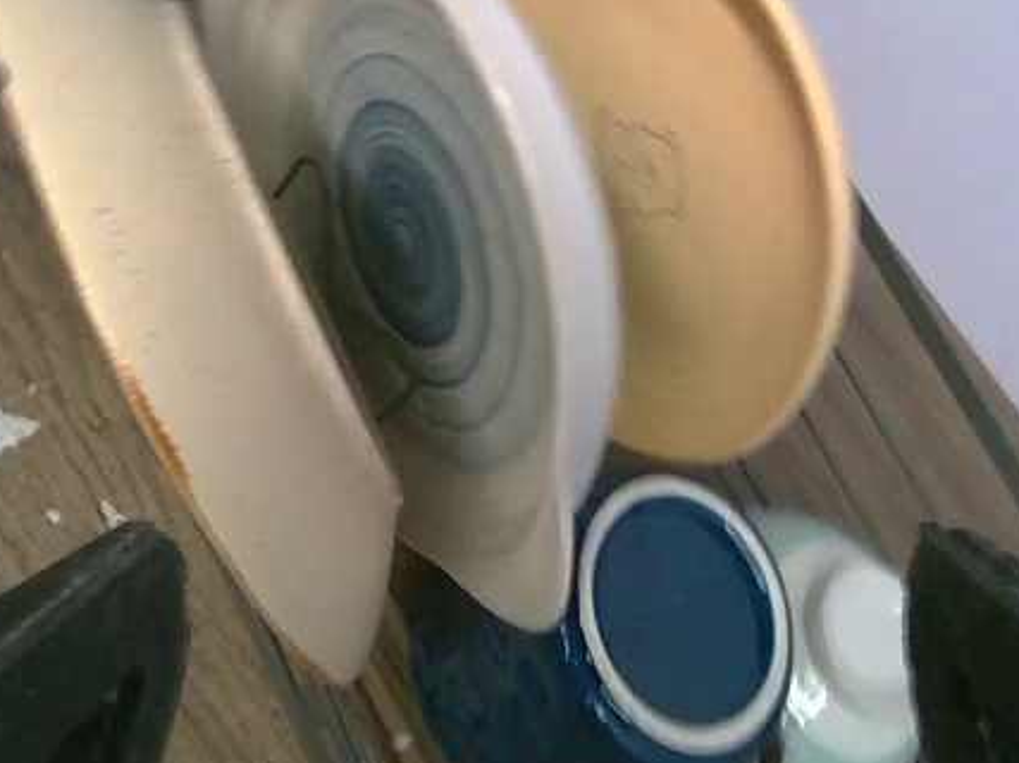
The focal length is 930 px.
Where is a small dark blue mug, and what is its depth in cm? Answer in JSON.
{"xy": [657, 685], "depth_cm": 23.2}
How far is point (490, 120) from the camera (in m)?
0.210
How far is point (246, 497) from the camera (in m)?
0.152
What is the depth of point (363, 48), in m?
0.256
